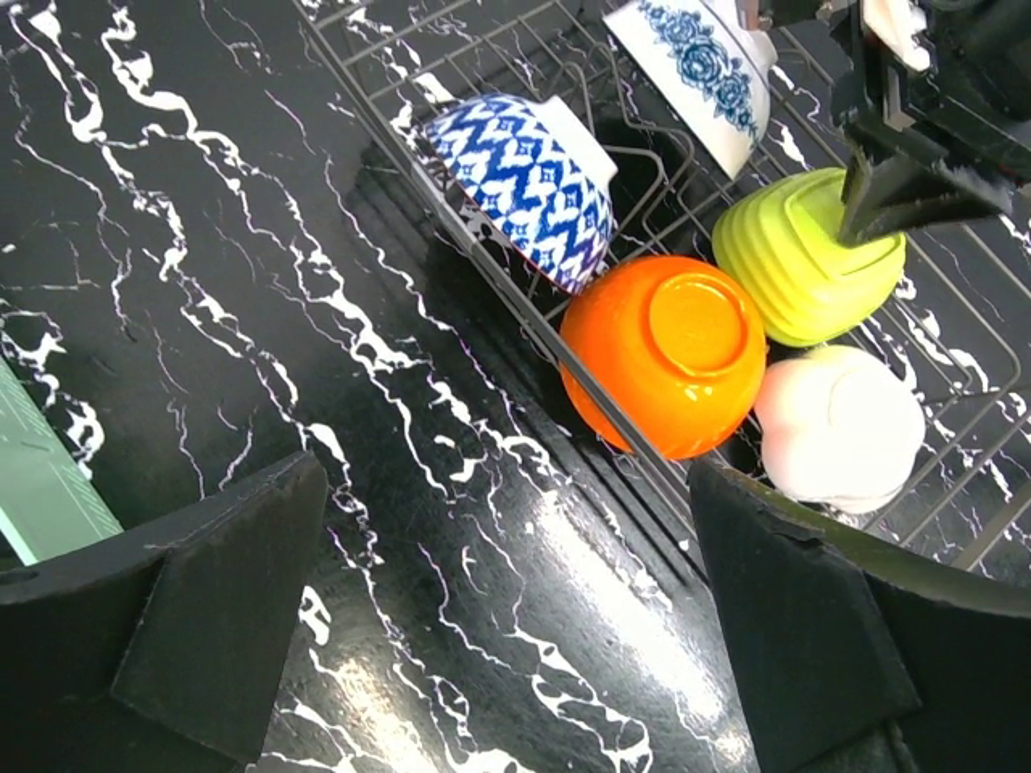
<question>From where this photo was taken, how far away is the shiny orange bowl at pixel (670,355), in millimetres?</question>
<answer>304</answer>
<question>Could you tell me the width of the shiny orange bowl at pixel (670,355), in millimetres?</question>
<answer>104</answer>
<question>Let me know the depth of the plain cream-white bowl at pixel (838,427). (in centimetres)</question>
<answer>32.5</answer>
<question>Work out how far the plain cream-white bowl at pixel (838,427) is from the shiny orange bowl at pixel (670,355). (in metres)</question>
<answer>0.102</answer>
